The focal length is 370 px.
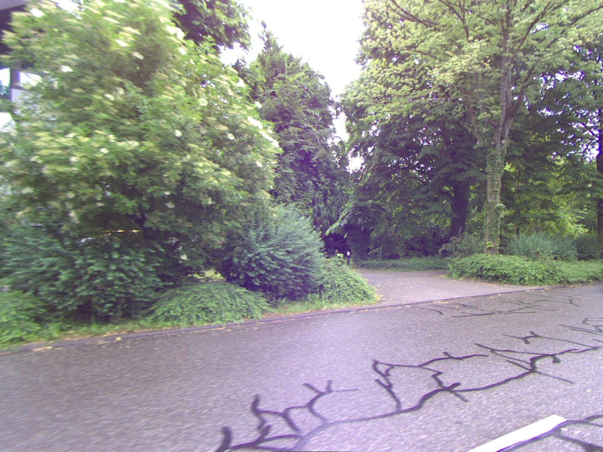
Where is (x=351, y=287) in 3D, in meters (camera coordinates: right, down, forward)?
(1.20, 1.41, 8.81)

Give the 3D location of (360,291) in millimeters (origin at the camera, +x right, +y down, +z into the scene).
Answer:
(1443, 1531, 8975)

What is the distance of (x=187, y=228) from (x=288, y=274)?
7.57ft

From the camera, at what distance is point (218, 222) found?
7.47m

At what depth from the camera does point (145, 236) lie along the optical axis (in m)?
7.53

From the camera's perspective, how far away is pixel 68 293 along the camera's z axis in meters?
5.87

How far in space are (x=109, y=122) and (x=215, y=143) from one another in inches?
85.1

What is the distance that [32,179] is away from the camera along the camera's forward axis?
233 inches

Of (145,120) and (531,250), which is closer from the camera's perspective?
(145,120)

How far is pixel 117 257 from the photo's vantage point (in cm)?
604

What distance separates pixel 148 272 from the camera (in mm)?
6569

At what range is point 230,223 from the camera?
301 inches

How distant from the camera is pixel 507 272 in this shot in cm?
1228

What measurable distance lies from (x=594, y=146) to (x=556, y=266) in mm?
9441

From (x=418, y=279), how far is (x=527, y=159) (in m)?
8.42

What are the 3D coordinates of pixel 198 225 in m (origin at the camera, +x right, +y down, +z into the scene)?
(-1.93, -0.01, 7.06)

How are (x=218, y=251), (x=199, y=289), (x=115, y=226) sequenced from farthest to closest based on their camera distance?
1. (x=218, y=251)
2. (x=199, y=289)
3. (x=115, y=226)

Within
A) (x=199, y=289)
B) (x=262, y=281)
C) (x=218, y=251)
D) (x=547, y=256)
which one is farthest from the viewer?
(x=547, y=256)

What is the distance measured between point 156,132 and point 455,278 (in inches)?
420

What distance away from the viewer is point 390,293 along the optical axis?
9413mm

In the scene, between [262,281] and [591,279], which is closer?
[262,281]

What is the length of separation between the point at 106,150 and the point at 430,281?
961cm

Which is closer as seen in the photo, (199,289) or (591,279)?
(199,289)
